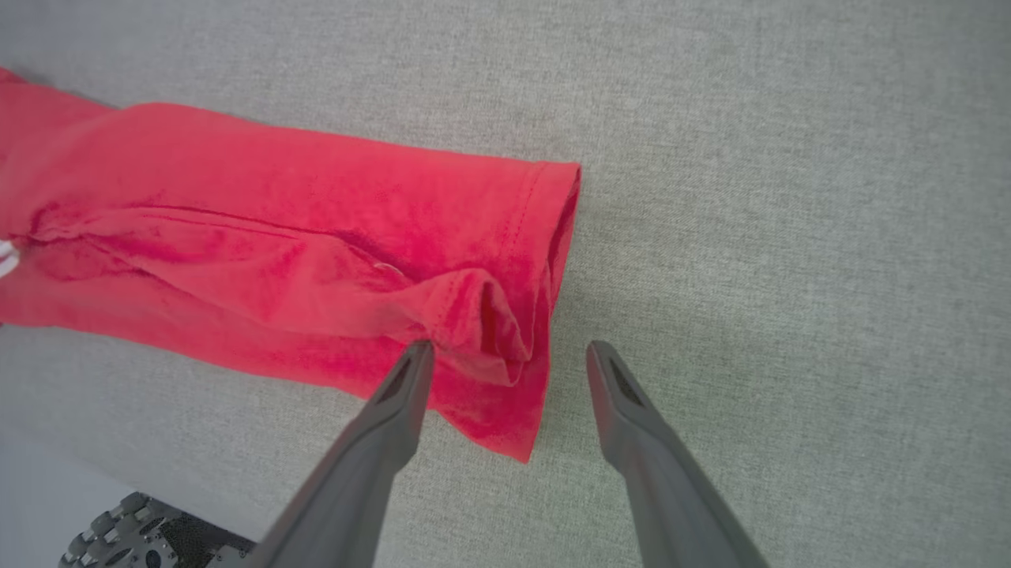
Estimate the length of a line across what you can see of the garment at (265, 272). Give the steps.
Actual size ~ 11.5 cm
Edges: (249, 373), (290, 129)
Size in the image = sqrt((290 - 249)**2 + (373 - 129)**2) = 247 px
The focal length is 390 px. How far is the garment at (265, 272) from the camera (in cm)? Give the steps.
Depth = focal length * actual size / size in the image = 390 * 11.5 / 247 = 18.2 cm
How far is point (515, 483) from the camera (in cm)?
16.3
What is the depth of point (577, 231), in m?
0.162
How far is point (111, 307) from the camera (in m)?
0.191
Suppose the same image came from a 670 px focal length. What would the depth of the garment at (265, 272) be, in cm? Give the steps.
Depth = focal length * actual size / size in the image = 670 * 11.5 / 247 = 31.2 cm
